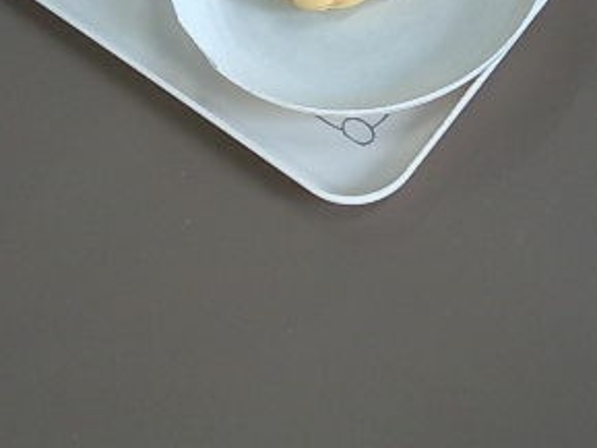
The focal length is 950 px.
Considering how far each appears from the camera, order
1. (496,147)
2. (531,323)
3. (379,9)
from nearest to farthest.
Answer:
1. (531,323)
2. (496,147)
3. (379,9)

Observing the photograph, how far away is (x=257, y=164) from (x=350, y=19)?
0.298ft

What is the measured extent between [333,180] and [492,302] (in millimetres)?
97

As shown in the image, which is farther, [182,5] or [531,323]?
[182,5]

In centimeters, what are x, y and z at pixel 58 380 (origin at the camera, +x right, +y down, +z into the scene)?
(-11.2, 7.3, 45.9)

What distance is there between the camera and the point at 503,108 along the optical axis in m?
0.469

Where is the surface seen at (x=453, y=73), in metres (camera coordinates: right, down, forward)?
(0.075, -0.074, 0.459)

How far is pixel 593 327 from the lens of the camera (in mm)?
426

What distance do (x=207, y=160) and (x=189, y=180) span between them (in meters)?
0.014

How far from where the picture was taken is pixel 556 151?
0.457 metres

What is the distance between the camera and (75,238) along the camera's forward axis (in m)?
0.483

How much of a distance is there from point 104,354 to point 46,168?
0.106 meters

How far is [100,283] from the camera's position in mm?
473

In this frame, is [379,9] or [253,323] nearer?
[253,323]

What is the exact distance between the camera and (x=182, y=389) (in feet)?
1.470

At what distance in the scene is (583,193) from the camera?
447 mm

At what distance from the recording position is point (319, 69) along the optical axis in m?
0.487

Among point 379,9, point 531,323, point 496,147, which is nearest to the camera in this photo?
point 531,323

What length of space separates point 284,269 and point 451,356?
89 millimetres

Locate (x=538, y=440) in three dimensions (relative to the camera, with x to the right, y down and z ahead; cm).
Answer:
(10.4, 9.4, 41.4)

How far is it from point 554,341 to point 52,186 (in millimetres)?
260

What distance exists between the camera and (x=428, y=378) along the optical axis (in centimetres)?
43.0

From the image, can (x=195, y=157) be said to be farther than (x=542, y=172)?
Yes
